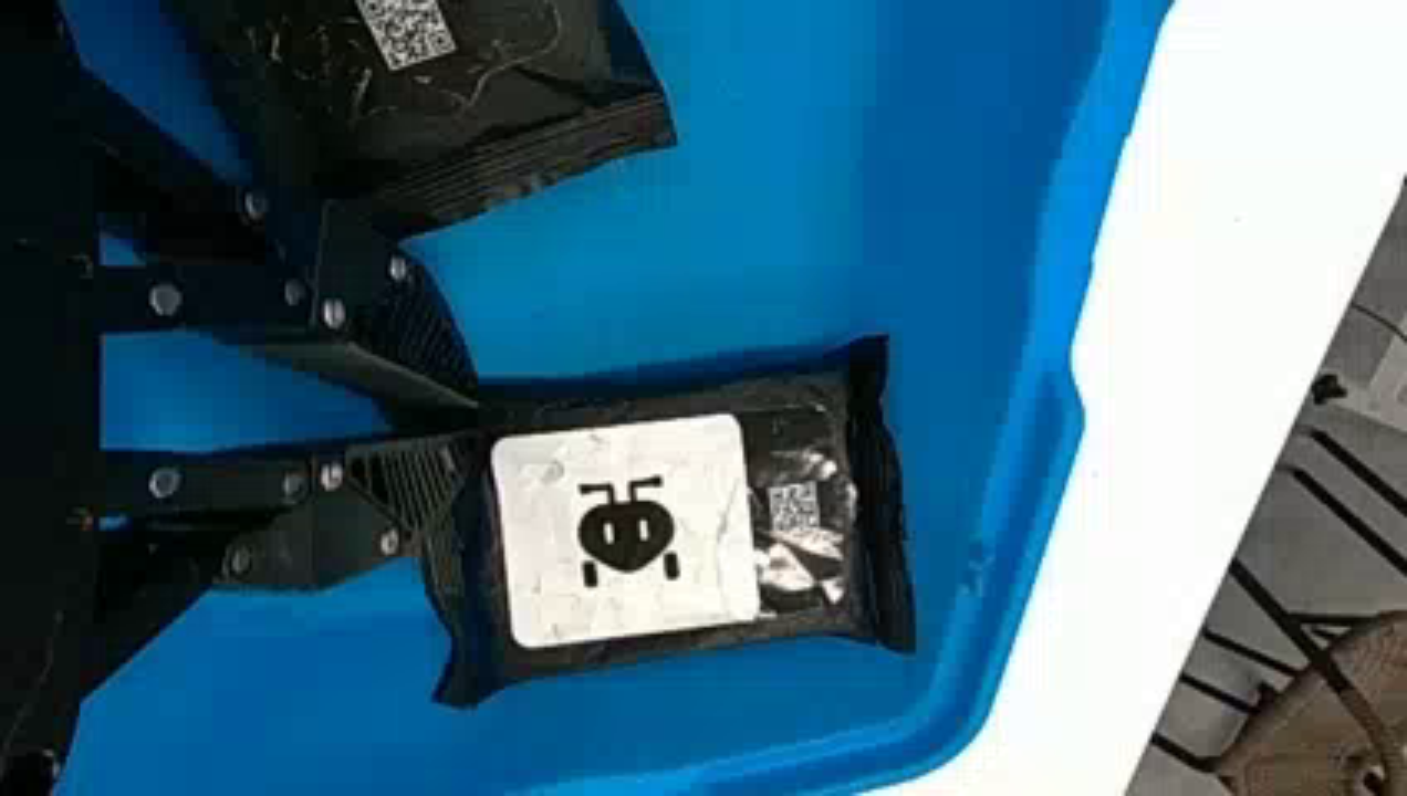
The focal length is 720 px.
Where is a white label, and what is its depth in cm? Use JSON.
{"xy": [698, 532], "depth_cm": 18.9}
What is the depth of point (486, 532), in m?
0.181
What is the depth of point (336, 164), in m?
0.149
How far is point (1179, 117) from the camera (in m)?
0.220
